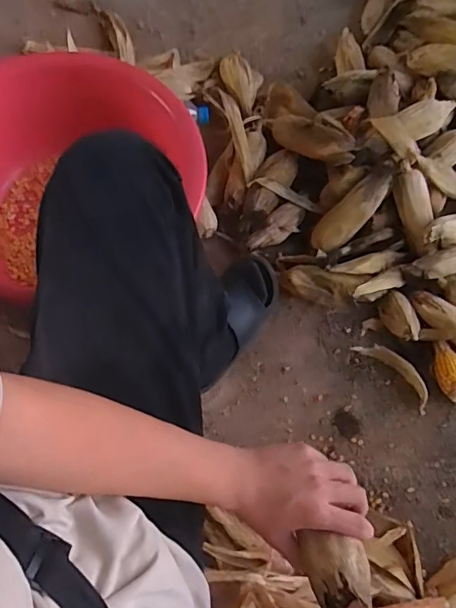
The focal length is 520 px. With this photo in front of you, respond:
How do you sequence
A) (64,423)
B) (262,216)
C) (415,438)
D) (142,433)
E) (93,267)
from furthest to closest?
(262,216) > (415,438) > (93,267) > (142,433) > (64,423)

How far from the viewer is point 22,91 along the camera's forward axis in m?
1.085

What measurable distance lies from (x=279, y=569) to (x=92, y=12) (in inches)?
52.06

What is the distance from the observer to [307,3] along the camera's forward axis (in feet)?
4.764

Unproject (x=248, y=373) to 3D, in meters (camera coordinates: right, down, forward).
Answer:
(0.041, 0.138, 1.012)

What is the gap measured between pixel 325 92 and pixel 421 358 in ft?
2.013

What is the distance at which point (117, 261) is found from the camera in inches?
19.84

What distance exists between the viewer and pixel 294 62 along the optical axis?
4.394 feet

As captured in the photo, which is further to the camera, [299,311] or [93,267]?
[299,311]

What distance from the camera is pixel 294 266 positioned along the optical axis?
1.040 meters

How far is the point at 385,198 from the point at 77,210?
0.727m

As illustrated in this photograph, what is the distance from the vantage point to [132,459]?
0.402 m

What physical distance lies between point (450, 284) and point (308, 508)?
0.736m

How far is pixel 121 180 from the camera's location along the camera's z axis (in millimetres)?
525

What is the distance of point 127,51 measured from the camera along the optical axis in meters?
1.323

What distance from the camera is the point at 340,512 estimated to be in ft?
1.485

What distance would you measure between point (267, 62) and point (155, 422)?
1203mm

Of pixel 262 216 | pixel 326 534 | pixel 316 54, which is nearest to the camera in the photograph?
pixel 326 534

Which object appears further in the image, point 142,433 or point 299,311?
point 299,311

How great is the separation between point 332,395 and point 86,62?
31.23 inches

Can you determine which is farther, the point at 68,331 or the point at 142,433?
the point at 68,331

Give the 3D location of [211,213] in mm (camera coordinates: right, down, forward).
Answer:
(-33, -178, 1063)

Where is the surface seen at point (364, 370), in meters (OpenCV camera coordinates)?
(0.265, 0.131, 1.003)
